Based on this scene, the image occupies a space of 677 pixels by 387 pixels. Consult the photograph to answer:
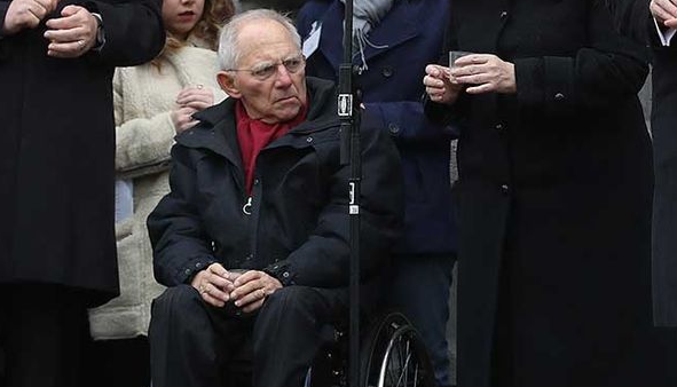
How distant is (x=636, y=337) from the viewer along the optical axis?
43.8ft

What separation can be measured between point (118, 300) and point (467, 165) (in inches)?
52.1

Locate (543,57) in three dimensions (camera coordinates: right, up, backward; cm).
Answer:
(56, 37, -1324)

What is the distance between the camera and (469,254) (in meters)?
13.6

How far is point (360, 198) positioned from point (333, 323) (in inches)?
15.1

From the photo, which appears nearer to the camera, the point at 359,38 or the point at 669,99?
the point at 669,99

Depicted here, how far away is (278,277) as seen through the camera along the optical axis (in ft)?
43.1

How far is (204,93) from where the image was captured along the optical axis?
14653 mm

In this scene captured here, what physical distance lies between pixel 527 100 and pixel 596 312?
2.13 ft

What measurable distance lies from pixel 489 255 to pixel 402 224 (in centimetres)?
31

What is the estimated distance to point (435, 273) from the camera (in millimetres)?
14112

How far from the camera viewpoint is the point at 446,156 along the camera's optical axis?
14208 mm

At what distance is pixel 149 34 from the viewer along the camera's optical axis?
43.7 feet

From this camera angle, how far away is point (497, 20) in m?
13.6

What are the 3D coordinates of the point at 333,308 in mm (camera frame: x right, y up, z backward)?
(-12, -312, -13066)

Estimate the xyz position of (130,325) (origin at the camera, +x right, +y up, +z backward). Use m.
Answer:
(-0.62, -0.39, -14.33)

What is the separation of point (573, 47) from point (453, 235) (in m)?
0.88

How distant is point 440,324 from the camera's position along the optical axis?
556 inches

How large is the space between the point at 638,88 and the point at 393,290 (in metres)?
1.10

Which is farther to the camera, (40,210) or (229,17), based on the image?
(229,17)

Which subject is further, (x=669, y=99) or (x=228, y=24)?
(x=228, y=24)
